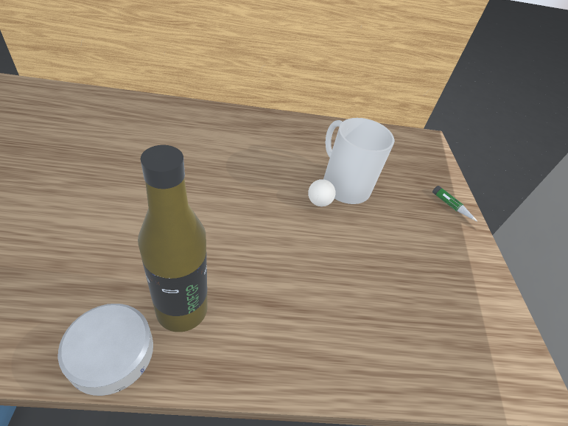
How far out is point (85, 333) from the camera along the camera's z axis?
36.1 centimetres

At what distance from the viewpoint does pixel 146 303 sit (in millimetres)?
428

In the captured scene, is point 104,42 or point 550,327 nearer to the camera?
point 104,42

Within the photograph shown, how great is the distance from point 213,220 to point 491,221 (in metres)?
1.499

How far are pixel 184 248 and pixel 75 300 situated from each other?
20.4cm

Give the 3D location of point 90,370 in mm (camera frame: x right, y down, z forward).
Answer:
(-182, 148, 339)

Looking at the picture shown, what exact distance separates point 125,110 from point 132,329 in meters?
0.458

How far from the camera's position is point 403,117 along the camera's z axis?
2.872 feet

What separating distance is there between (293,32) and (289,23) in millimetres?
19

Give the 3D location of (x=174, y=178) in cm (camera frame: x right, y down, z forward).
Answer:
(-7.9, -2.5, 26.2)

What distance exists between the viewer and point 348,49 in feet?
2.479

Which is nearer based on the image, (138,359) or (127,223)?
(138,359)

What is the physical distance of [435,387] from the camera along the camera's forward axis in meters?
0.412

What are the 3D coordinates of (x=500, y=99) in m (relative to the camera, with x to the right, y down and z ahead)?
(1.468, -0.771, 2.458)

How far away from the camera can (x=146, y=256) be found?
310 millimetres

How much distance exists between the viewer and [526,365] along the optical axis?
0.447 m

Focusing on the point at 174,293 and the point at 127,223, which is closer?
the point at 174,293

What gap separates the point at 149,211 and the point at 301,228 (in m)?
0.285

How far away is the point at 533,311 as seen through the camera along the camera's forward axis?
0.894m

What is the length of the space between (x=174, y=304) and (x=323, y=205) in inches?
11.18

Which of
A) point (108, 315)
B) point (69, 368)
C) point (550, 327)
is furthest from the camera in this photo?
point (550, 327)

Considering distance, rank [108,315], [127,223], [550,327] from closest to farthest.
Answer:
[108,315] → [127,223] → [550,327]

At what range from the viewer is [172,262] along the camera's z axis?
0.309 meters
